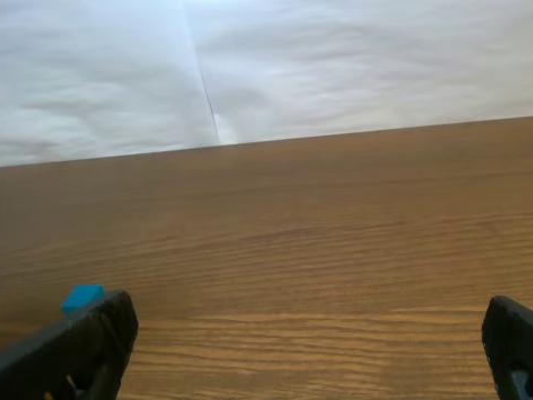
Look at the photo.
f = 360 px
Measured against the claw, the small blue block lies left.
